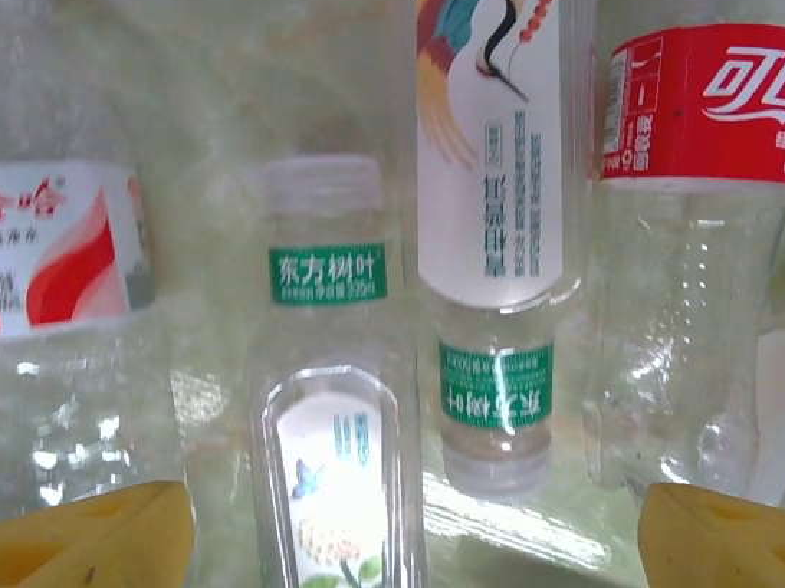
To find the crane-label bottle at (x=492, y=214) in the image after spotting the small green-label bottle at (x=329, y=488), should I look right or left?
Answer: right
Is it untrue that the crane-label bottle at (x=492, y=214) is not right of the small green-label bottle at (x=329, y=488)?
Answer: yes
